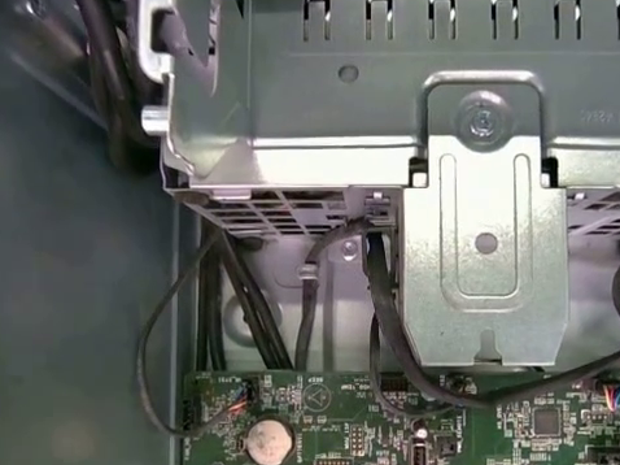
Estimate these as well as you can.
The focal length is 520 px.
**Question:** Which way should a virtual pan shift the view, left or right, so that the metal socket bracket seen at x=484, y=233 drifts toward the centre?
**Answer:** right

**Question:** Does the metal socket bracket appear somewhere other than right of the photo's centre?
**Answer:** no

